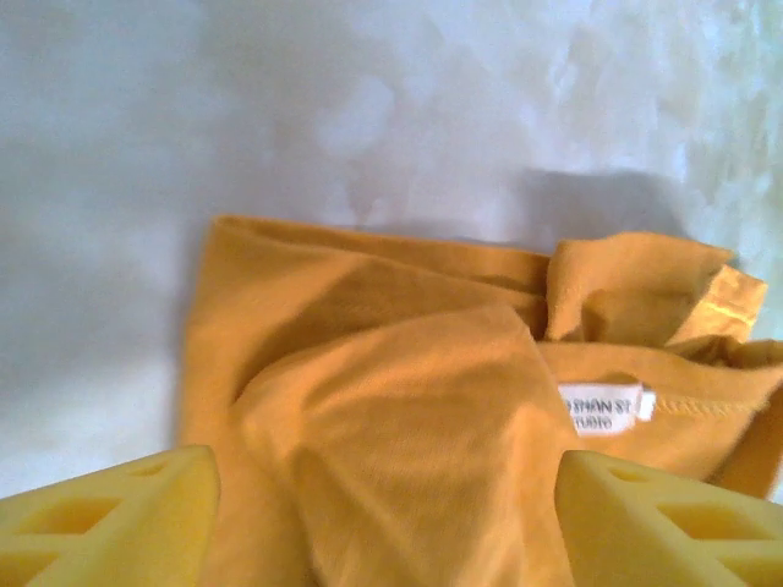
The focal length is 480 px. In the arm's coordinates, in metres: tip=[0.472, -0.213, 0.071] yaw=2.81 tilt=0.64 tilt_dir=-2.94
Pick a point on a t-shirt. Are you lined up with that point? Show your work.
T-shirt: at (404, 416)
Going straight down, the gripper lands at: (320, 420)
Gap right in the image ~ 0.019 m
Gap up in the image ~ -0.001 m
Image right, in the arm's axes = (cos(yaw), sin(yaw)) = (cos(2.81), sin(2.81)) = (-0.946, 0.326)
Image up, in the arm's axes = (-sin(yaw), cos(yaw)) = (-0.326, -0.946)
Move = gap right * image right + gap up * image up = 0.019 * (-0.946, 0.326) + (-0.001) * (-0.326, -0.946) = (-0.018, 0.007) m
Target = tip + move = (0.472, -0.213) + (-0.018, 0.007) = (0.454, -0.206) m
Distance to move = sqrt((-0.018)**2 + 0.007**2) = 0.019 m
Lined up (within 0.02 m)? 0.019 < 0.02, so yes
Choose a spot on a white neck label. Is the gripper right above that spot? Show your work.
White neck label: at (602, 407)
Going straight down, the gripper lands at: (320, 420)
Gap right in the image ~ 0.094 m
Gap up in the image ~ -0.012 m (as if seen from straight overhead; perspective puts the point's pixel above the landing spot)
Image right, in the arm's axes = (cos(yaw), sin(yaw)) = (cos(2.81), sin(2.81)) = (-0.946, 0.326)
Image up, in the arm's axes = (-sin(yaw), cos(yaw)) = (-0.326, -0.946)
Move = gap right * image right + gap up * image up = 0.094 * (-0.946, 0.326) + (-0.012) * (-0.326, -0.946) = (-0.085, 0.042) m
Target = tip + move = (0.472, -0.213) + (-0.085, 0.042) = (0.387, -0.171) m
Distance to move = sqrt((-0.085)**2 + 0.042**2) = 0.095 m
Lined up (within 0.02 m)? 0.095 >= 0.02, so no
